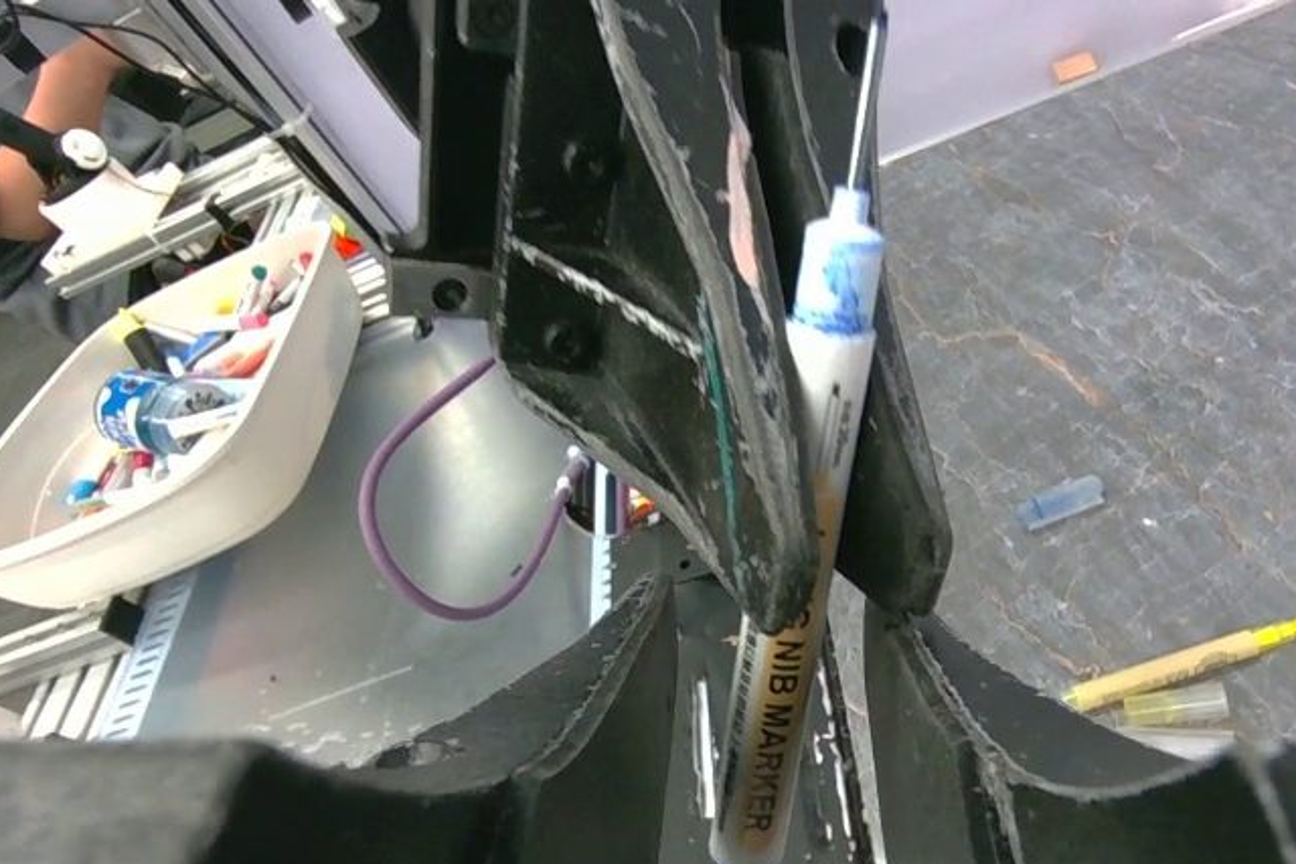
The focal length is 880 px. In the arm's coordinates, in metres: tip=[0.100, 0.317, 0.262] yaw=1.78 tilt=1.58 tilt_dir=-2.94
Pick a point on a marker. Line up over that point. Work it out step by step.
Marker: at (829, 332)
Spot straight below the gripper: (770, 586)
Gap right in the image ≈ 0.025 m
Gap up in the image ≈ 0.002 m
Image right, in the arm's axes = (cos(yaw), sin(yaw)) = (cos(1.78), sin(1.78)) = (-0.208, 0.978)
Image up, in the arm's axes = (-sin(yaw), cos(yaw)) = (-0.978, -0.208)
Move = gap right × image right + gap up × image up = 0.025 × (-0.208, 0.978) + 0.002 × (-0.978, -0.208) = (-0.007, 0.024) m
Target = tip + move = (0.100, 0.317) + (-0.007, 0.024) = (0.093, 0.341) m
Distance to move = √((-0.007)² + 0.024²) = 0.025 m
Lined up already (within 0.02 m)? 0.025 ≥ 0.02, so no
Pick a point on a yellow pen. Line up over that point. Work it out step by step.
Yellow pen: at (1191, 662)
Spot straight below the gripper: (770, 586)
Gap right in the image ≈ 0.097 m
Gap up in the image ≈ 0.091 m, after correcting for the viewing angle (in raw pixels, the point is below the landing spot)
Image right, in the arm's axes = (cos(yaw), sin(yaw)) = (cos(1.78), sin(1.78)) = (-0.208, 0.978)
Image up, in the arm's axes = (-sin(yaw), cos(yaw)) = (-0.978, -0.208)
Move = gap right × image right + gap up × image up = 0.097 × (-0.208, 0.978) + 0.091 × (-0.978, -0.208) = (-0.109, 0.076) m
Target = tip + move = (0.100, 0.317) + (-0.109, 0.076) = (-0.009, 0.393) m
Distance to move = √((-0.109)² + 0.076²) = 0.133 m
Lined up already (within 0.02 m)? 0.133 ≥ 0.02, so no
